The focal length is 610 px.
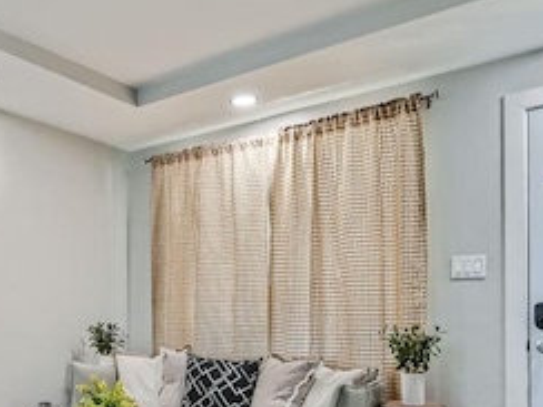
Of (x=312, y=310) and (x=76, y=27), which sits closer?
(x=76, y=27)

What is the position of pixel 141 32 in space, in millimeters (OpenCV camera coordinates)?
(-711, -881, 3314)

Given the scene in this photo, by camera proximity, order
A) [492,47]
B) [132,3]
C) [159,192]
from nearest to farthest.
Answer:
[132,3]
[492,47]
[159,192]

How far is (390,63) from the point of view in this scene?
370cm

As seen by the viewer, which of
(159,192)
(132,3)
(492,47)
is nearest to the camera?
(132,3)

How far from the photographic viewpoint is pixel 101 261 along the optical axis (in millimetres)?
4596

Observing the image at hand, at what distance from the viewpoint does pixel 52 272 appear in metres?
4.15

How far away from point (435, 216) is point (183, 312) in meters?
1.81

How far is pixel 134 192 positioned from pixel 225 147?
951 millimetres

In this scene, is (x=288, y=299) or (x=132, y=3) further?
(x=288, y=299)

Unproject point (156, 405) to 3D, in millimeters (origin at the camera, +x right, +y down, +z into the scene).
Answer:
(-725, 1285, 3644)

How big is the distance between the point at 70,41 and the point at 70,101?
0.59 meters

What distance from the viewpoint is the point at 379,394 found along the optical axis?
3328 millimetres

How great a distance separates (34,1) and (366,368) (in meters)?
2.63

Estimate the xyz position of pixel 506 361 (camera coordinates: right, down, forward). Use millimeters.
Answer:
(1199, 859, 3418)

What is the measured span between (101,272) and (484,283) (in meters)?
2.65

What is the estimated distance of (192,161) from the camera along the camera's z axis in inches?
180

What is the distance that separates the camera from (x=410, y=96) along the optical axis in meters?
3.87

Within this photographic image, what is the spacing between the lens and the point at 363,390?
306 centimetres

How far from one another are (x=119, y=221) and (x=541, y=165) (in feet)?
9.50

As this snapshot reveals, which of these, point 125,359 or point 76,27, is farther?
point 125,359

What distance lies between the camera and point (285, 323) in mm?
3989

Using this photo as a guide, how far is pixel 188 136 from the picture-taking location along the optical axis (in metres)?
4.72
